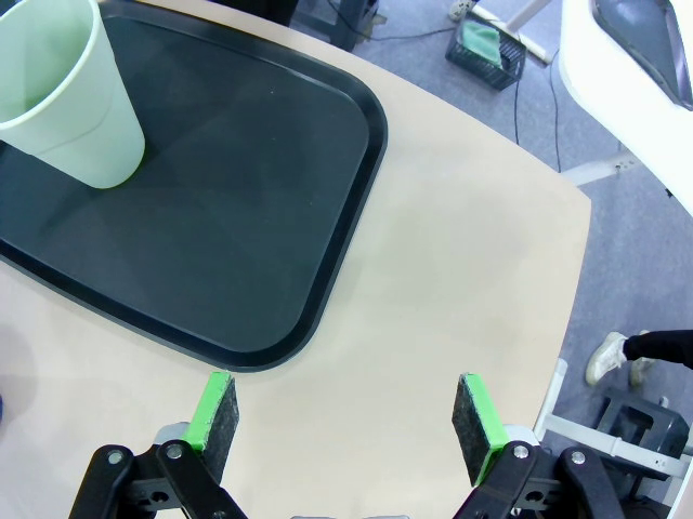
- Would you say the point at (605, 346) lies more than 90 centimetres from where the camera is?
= yes
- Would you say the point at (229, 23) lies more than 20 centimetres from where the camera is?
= yes
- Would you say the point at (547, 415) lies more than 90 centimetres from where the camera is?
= yes
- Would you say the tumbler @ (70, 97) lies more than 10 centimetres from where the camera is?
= yes
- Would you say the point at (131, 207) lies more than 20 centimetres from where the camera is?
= yes
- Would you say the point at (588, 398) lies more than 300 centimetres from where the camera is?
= no
